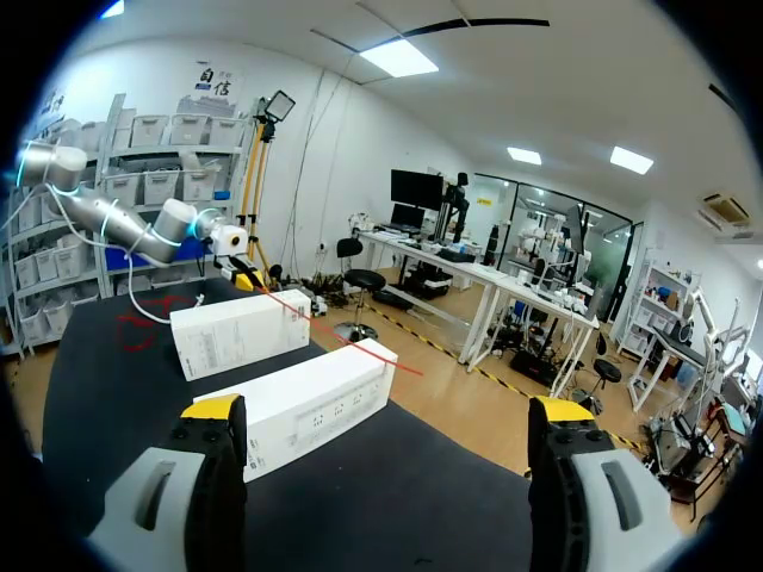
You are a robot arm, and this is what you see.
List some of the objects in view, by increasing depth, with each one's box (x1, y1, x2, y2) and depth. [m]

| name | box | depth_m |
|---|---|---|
| white cardboard box | [194, 338, 397, 483] | 0.234 |
| white cardboard box | [170, 291, 310, 381] | 0.340 |
| white storage bin | [182, 169, 217, 201] | 1.243 |
| white storage bin | [209, 117, 247, 147] | 1.267 |
| black stool | [334, 238, 386, 342] | 1.859 |
| black monitor | [391, 169, 443, 211] | 2.325 |
| black monitor | [391, 204, 424, 229] | 2.567 |

